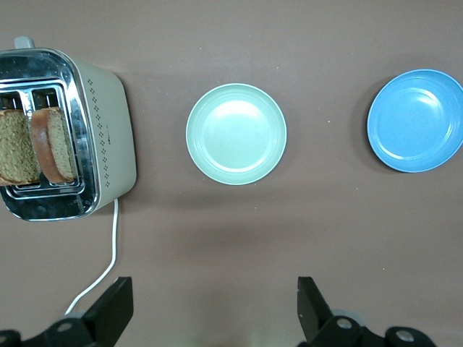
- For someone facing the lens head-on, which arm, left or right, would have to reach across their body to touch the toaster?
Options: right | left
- left
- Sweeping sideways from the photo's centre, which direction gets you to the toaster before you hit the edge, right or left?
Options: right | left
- left
